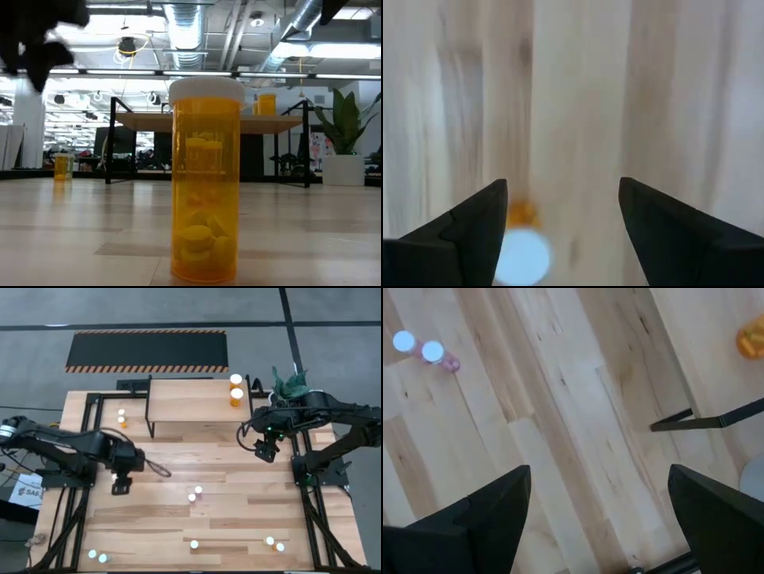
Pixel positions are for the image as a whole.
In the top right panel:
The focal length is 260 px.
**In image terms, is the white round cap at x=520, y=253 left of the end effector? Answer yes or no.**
Yes.

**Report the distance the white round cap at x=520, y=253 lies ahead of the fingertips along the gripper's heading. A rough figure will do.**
Approximately 5 cm.

